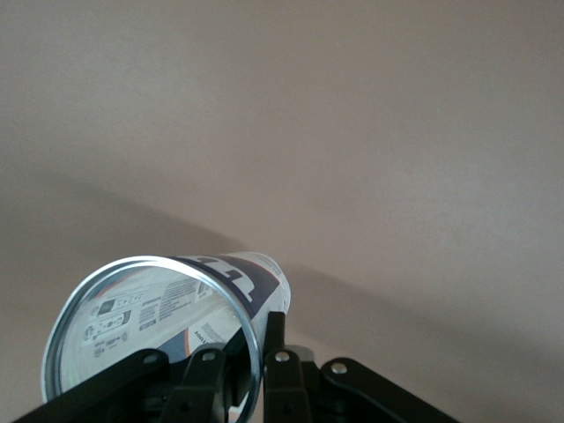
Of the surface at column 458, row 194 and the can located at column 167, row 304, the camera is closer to the can located at column 167, row 304.
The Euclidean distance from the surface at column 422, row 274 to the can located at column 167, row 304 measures thirty centimetres.
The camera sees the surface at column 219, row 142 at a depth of thirty-nine centimetres.
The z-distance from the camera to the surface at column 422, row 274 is thirty-nine centimetres.
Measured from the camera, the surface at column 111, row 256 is forty centimetres away.
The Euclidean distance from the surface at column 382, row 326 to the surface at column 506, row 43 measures thirty-four centimetres.
